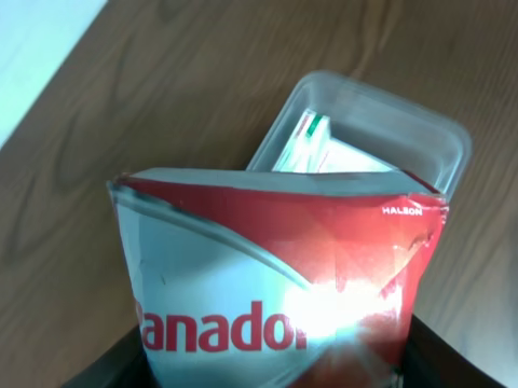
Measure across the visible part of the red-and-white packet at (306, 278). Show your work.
Real size ≈ 5.9 cm
Edge pixels: (131, 278), (419, 278)
Size in the image = 419 − 131 = 288 px
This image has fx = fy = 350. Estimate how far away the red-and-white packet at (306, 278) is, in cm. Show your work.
Distance from the camera = focal length × real size ÷ size in the image = 350 × 5.9 ÷ 288 = 7.2 cm
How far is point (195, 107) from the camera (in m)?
0.40
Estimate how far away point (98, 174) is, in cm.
39.2
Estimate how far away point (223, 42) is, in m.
0.41
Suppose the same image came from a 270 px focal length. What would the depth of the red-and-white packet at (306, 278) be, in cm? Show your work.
Distance from the camera = focal length × real size ÷ size in the image = 270 × 5.9 ÷ 288 = 5.5 cm
